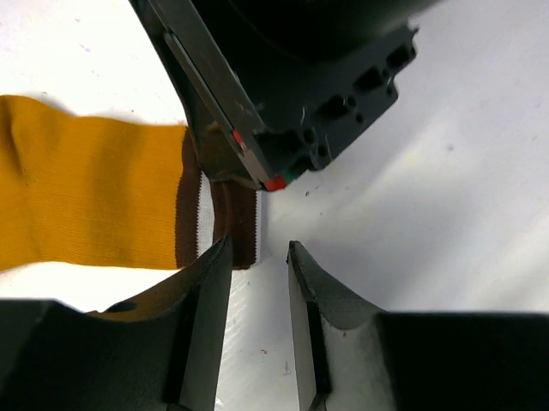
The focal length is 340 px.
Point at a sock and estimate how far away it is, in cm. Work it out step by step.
Location: (99, 192)
Opposite edges: (101, 118), (101, 265)
Apparent size = 265 − 118 = 147 px
Actual size ≈ 8.3 cm
Depth = focal length × actual size ÷ apparent size = 340 × 8.3 ÷ 147 = 19.2 cm
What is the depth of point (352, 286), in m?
0.178
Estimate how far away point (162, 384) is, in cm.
6.7
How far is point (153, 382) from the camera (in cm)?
6.4
